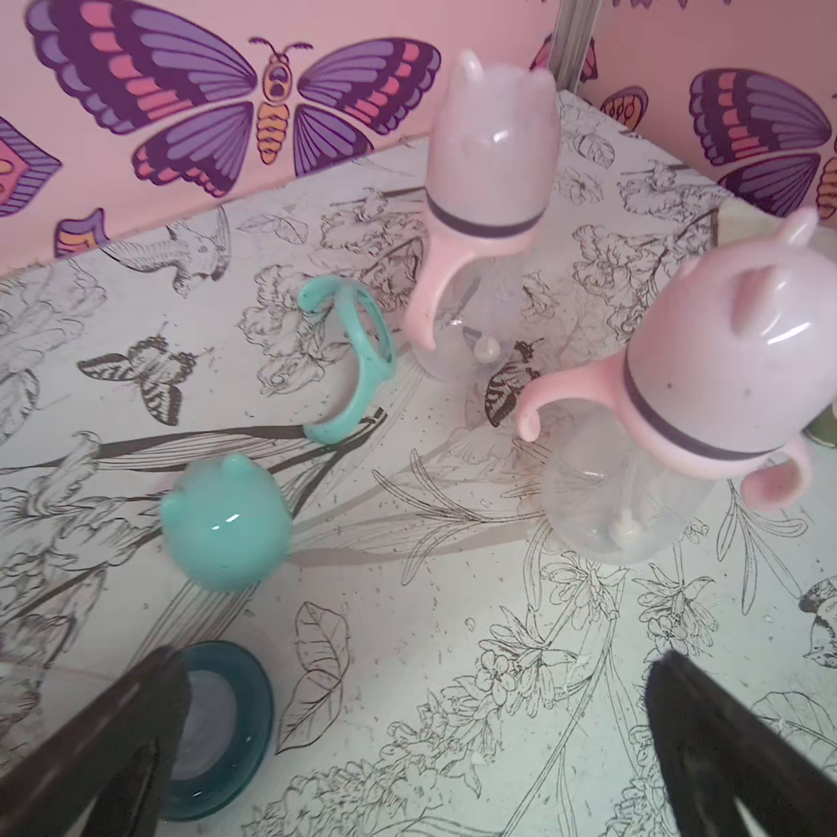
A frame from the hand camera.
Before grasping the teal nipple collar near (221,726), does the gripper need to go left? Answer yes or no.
Yes
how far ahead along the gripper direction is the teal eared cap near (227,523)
Around 13.0 cm to go.
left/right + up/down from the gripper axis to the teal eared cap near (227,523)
Move the gripper 9.9 cm left and 7.1 cm down.
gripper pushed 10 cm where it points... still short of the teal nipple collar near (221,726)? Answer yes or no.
No
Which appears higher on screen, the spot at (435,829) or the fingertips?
The fingertips are higher in the frame.
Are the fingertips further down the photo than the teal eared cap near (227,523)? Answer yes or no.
Yes.
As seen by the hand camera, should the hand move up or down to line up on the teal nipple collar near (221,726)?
It's down.
